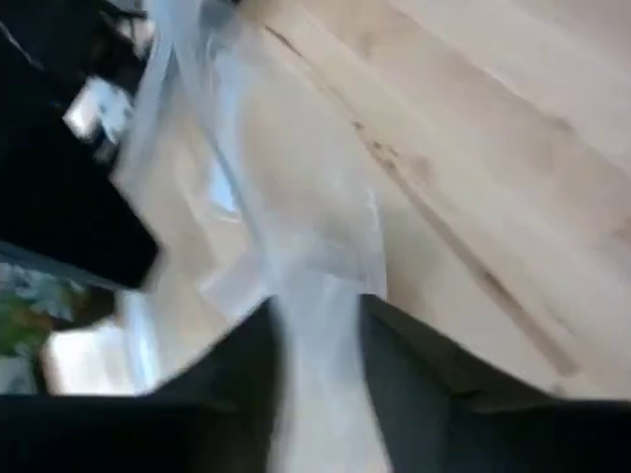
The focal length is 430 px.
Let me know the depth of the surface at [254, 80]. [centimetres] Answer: 42.3 cm
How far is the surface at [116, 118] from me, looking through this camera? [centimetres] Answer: 50.6 cm
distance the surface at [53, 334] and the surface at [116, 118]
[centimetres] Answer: 26.4 cm
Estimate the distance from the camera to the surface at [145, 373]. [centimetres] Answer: 42.9 cm
